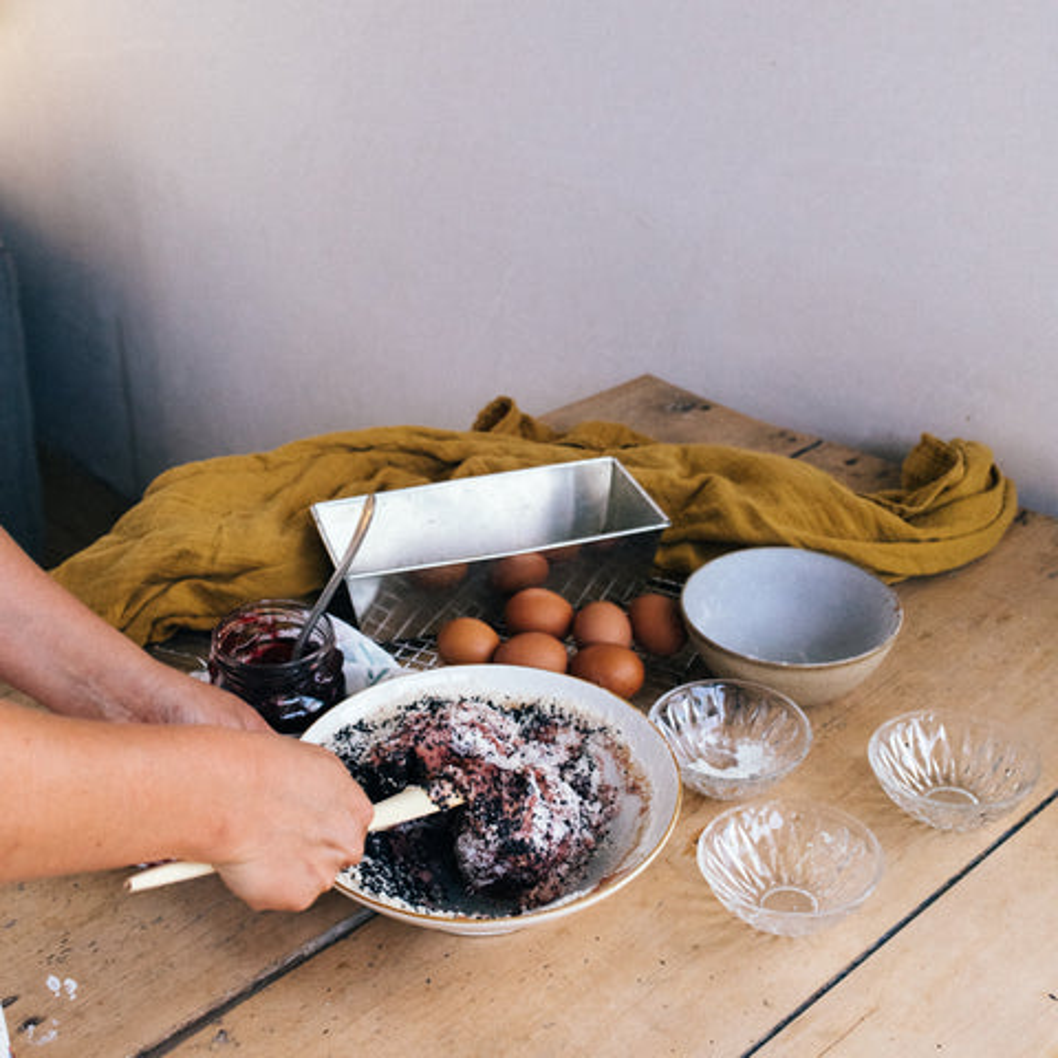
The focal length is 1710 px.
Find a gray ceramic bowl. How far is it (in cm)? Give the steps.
Position in the image: (792, 620)
Endpoints: (682, 602), (895, 638)
Size in the image = √((895 - 682)² + (638 - 602)²) = 216 px
Physical size ≈ 16.2 cm
Depth = focal length × physical size / size in the image = 1710 × 16.2 / 216 = 128.2 cm
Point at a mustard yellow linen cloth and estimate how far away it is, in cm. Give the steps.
Position in the image: (702, 497)
Endpoints: (54, 569), (1012, 483)
Size in the image = √((1012 - 54)² + (569 - 483)²) = 962 px
Physical size ≈ 76.7 cm
Depth = focal length × physical size / size in the image = 1710 × 76.7 / 962 = 136.3 cm
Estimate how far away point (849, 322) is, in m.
1.530
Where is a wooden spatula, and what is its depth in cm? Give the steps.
Position in the image: (378, 823)
Endpoints: (126, 884), (457, 796)
Size in the image = √((457 - 126)² + (884 - 796)²) = 342 px
Physical size ≈ 20.5 cm
Depth = focal length × physical size / size in the image = 1710 × 20.5 / 342 = 102.5 cm
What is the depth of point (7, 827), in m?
0.851
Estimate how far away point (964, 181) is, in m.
1.401
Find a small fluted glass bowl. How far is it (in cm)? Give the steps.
Position in the image: (790, 865)
Endpoints: (699, 856), (880, 871)
Size in the image = √((880 - 699)² + (871 - 856)²) = 182 px
Physical size ≈ 11.5 cm
Depth = focal length × physical size / size in the image = 1710 × 11.5 / 182 = 108.0 cm
